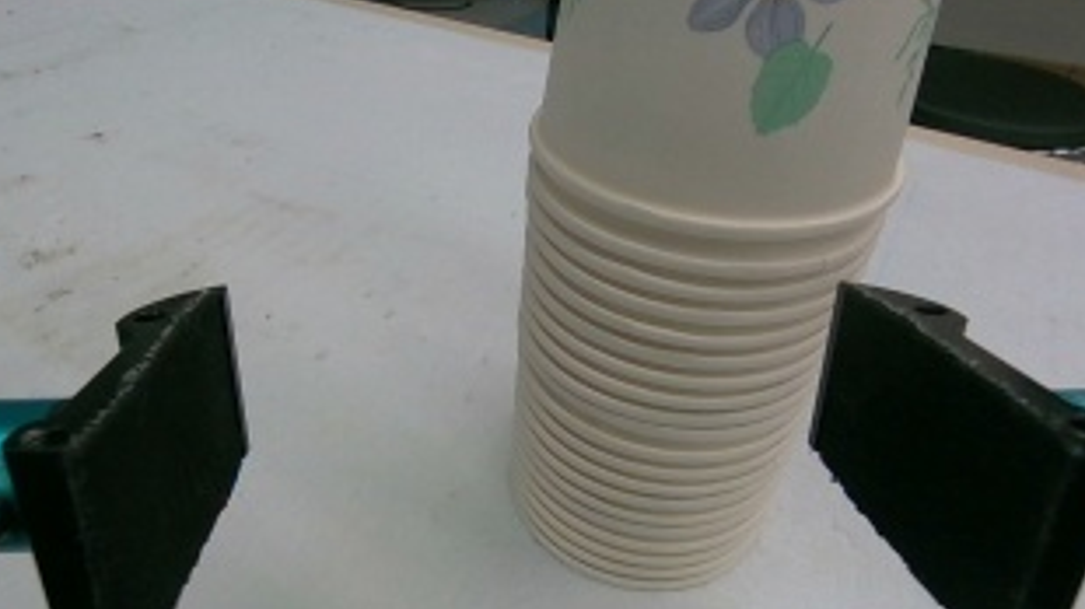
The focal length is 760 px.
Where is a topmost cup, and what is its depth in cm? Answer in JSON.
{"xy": [733, 75], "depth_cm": 11.8}
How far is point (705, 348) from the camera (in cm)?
14.5
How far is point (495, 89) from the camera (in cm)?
44.8
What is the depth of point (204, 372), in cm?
9.8
